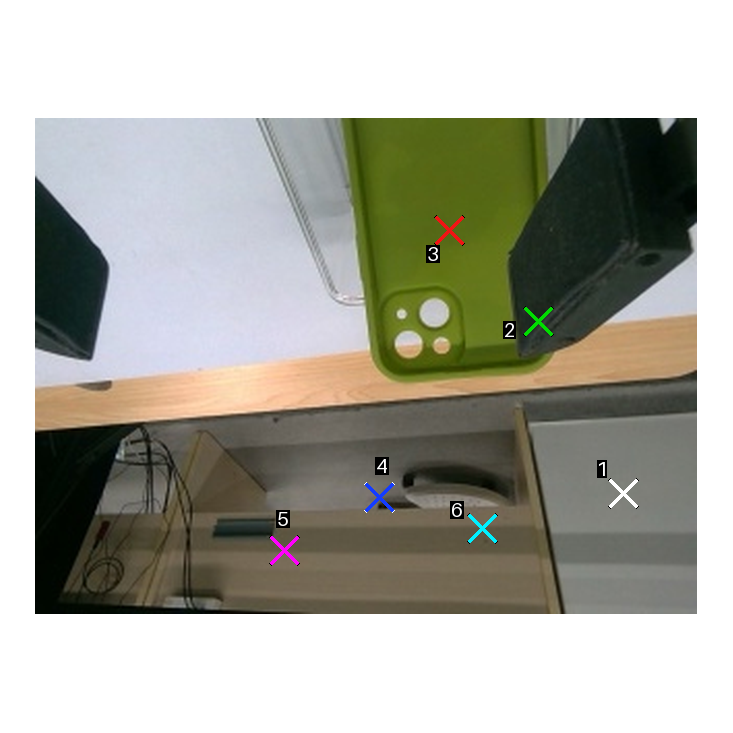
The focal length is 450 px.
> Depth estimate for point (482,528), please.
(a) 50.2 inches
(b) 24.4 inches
(a)
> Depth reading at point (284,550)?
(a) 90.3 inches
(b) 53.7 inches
(b)
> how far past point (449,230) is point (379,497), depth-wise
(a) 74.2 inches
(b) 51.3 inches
(a)
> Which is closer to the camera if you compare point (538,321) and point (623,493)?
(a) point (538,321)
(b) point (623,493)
(a)
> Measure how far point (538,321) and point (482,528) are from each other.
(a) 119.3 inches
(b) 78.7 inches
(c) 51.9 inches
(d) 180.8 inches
(c)
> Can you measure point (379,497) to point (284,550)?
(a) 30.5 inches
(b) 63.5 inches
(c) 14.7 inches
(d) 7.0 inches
(a)
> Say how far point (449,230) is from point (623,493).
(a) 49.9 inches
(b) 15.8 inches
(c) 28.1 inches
(a)
